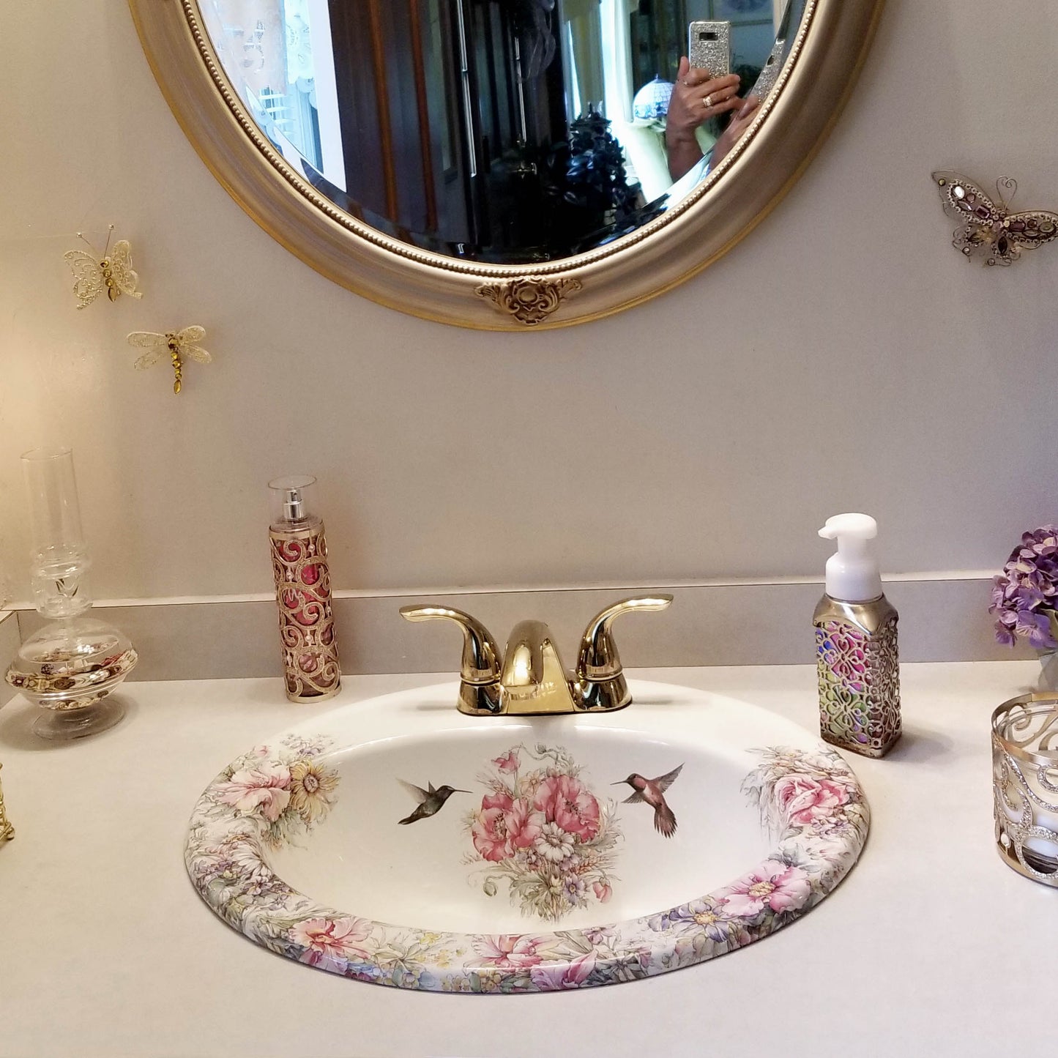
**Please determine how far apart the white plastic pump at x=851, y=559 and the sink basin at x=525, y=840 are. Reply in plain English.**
approx 1.1 feet

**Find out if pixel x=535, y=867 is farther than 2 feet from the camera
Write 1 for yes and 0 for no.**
1

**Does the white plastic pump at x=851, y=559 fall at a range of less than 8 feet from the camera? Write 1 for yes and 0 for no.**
1

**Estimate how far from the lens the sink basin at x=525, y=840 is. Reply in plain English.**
About 4.7 feet.

